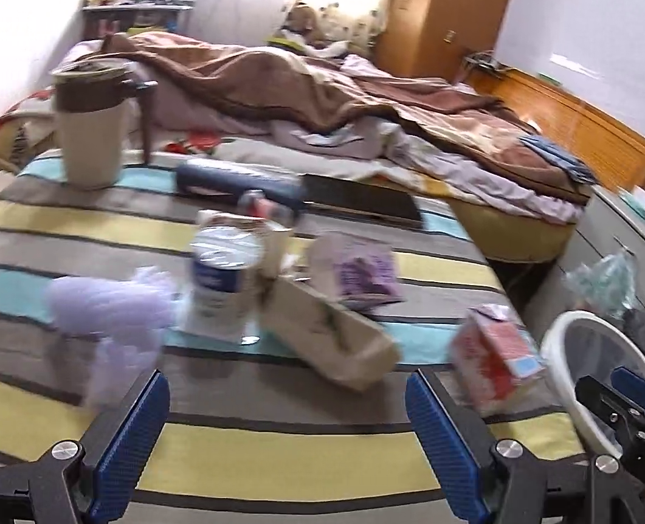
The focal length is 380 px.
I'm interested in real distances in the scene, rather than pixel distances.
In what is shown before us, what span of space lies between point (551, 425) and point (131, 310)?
1.064 ft

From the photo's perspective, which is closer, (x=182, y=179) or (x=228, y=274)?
(x=228, y=274)

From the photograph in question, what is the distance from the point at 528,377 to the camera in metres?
0.217

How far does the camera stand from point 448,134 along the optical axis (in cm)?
119.9

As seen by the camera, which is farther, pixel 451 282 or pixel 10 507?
pixel 451 282

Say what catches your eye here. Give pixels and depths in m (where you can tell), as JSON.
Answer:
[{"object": "tin can", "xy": [225, 282], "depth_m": 0.227}, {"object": "tan carton", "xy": [331, 340], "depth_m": 0.233}, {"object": "lilac foam net", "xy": [109, 312]}]

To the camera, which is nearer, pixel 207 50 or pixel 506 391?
pixel 506 391

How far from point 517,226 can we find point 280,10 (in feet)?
7.755

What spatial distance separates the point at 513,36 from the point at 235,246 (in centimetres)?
247.4

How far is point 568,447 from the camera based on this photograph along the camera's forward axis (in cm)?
23.7

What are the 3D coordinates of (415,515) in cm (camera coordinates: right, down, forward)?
(5.8, 14.7, 17.9)

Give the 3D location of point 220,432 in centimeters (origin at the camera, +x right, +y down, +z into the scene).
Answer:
(-5.7, 9.9, 19.5)

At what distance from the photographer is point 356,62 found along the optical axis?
176.6 centimetres

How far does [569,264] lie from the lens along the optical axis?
40.29 inches

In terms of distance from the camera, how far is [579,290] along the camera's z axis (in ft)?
3.022

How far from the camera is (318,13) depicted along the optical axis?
2371 millimetres

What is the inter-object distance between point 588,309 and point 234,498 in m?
1.088

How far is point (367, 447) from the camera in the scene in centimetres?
21.1
